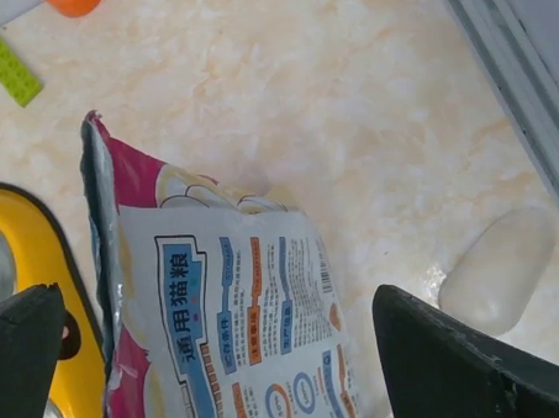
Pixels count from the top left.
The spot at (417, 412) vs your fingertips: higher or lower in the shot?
Lower
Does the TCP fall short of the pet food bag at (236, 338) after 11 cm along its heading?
Nope
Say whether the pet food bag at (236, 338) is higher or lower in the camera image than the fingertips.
Lower
